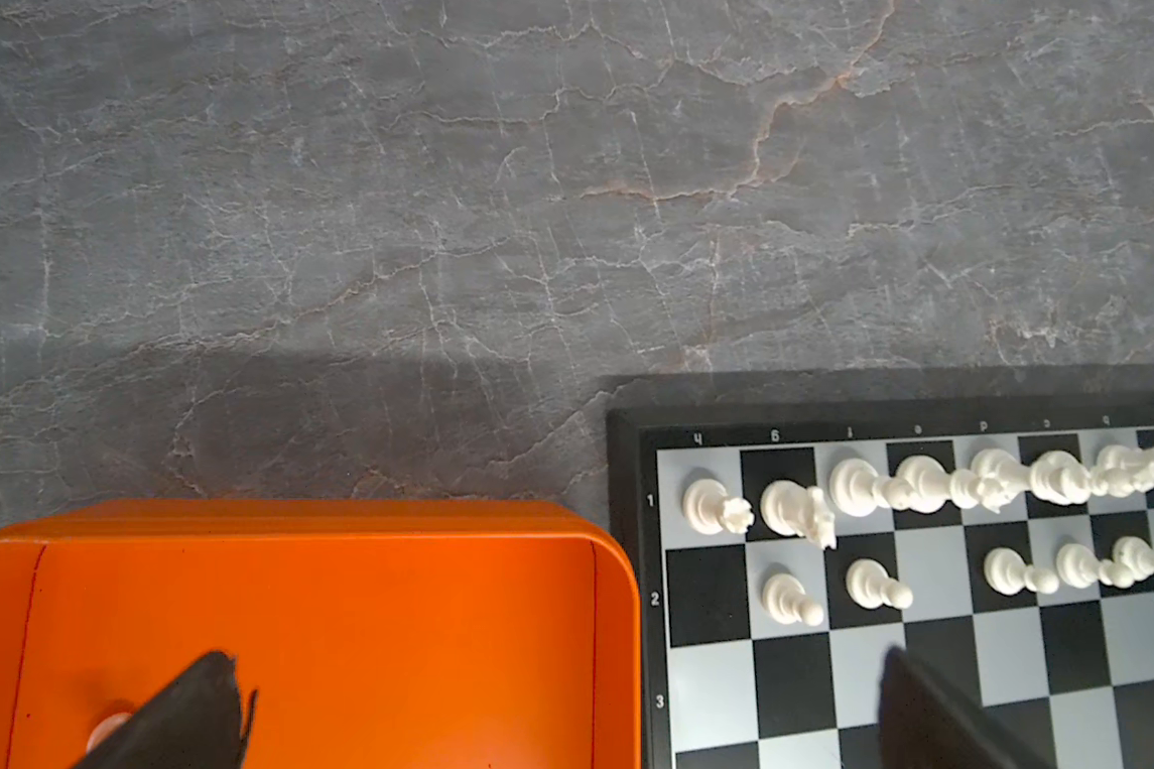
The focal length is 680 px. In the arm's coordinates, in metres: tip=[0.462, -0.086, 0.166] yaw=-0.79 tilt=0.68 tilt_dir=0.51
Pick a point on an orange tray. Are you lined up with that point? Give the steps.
Orange tray: at (424, 632)
Going straight down, the gripper lands at: (467, 535)
Offset right in the picture ~ -0.014 m
Offset up in the picture ~ -0.030 m
Picture right, in the arm's axes = (cos(yaw), sin(yaw)) = (cos(-0.79), sin(-0.79)) = (0.704, -0.710)
Picture up, in the arm's axes = (-sin(yaw), cos(yaw)) = (0.710, 0.704)
Move = offset right * picture right + offset up * picture up = -0.014 * (0.704, -0.710) + (-0.030) * (0.710, 0.704) = (-0.031, -0.011) m
Goal = tip + move = (0.462, -0.086) + (-0.031, -0.011) = (0.431, -0.097) m
Length of the move = sqrt((-0.031)**2 + (-0.011)**2) = 0.033 m
Lined up (within 0.02 m)? 0.033 >= 0.02, so no
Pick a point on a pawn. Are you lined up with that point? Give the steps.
Pawn: at (875, 591)
Going straight down, the gripper lands at: (467, 535)
Offset right in the picture ~ 0.145 m
Offset up in the picture ~ -0.020 m
Picture right, in the arm's axes = (cos(yaw), sin(yaw)) = (cos(-0.79), sin(-0.79)) = (0.704, -0.710)
Picture up, in the arm's axes = (-sin(yaw), cos(yaw)) = (0.710, 0.704)
Move = offset right * picture right + offset up * picture up = 0.145 * (0.704, -0.710) + (-0.020) * (0.710, 0.704) = (0.088, -0.117) m
Goal = tip + move = (0.462, -0.086) + (0.088, -0.117) = (0.550, -0.203) m
Length of the move = sqrt(0.088**2 + (-0.117)**2) = 0.146 m
Lined up (within 0.02 m)? 0.146 >= 0.02, so no
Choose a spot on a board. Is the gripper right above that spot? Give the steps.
Board: at (1110, 674)
Going straight down, the gripper lands at: (467, 535)
Offset right in the picture ~ 0.259 m
Offset up in the picture ~ -0.058 m
Picture right, in the arm's axes = (cos(yaw), sin(yaw)) = (cos(-0.79), sin(-0.79)) = (0.704, -0.710)
Picture up, in the arm's axes = (-sin(yaw), cos(yaw)) = (0.710, 0.704)
Move = offset right * picture right + offset up * picture up = 0.259 * (0.704, -0.710) + (-0.058) * (0.710, 0.704) = (0.141, -0.225) m
Goal = tip + move = (0.462, -0.086) + (0.141, -0.225) = (0.603, -0.311) m
Length of the move = sqrt(0.141**2 + (-0.225)**2) = 0.266 m
Lined up (within 0.02 m)? 0.266 >= 0.02, so no
